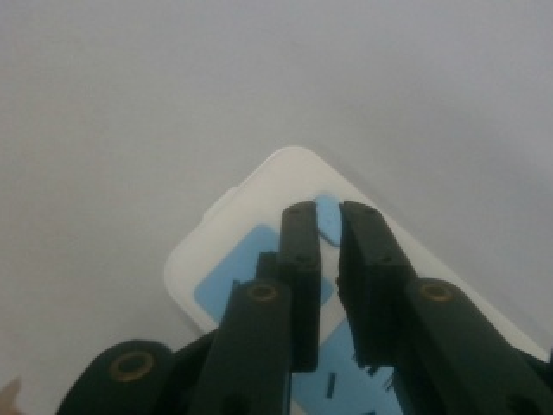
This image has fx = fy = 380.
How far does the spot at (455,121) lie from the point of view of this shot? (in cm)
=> That's 17.0 cm.
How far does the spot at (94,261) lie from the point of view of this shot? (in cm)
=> That's 15.7 cm.
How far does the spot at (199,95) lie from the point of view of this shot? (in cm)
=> That's 17.6 cm.
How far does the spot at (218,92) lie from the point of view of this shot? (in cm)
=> That's 17.7 cm.
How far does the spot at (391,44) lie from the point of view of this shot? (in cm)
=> That's 18.2 cm.
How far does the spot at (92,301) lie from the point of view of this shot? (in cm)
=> That's 15.3 cm.
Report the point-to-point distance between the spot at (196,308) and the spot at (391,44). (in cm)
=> Roughly 15.2 cm.
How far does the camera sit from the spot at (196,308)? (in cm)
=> Around 12.3 cm.
